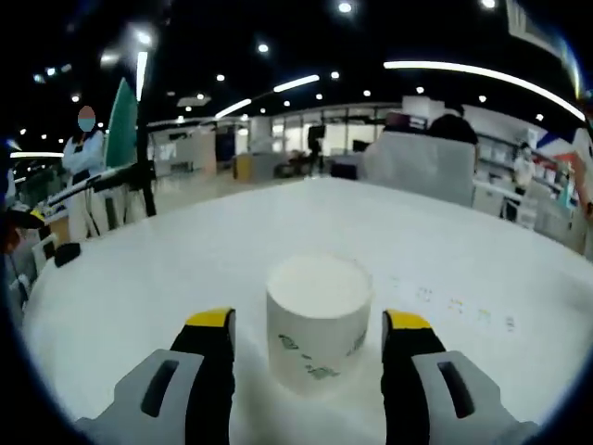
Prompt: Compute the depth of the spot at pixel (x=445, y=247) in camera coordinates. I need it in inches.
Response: 11.2 in

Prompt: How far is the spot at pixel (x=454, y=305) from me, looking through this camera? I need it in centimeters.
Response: 16.2 cm

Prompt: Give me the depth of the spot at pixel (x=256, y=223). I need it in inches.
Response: 15.0 in

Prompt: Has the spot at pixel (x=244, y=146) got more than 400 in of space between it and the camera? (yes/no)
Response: no

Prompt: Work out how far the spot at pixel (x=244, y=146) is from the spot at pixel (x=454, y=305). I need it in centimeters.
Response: 606.1 cm

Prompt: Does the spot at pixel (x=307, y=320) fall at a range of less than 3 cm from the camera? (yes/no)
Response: no

